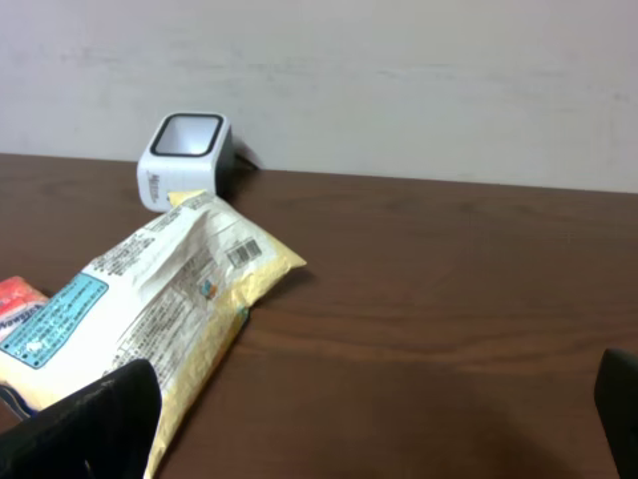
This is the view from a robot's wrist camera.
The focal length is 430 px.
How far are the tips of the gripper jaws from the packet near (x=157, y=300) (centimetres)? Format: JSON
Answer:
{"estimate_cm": 22.5}
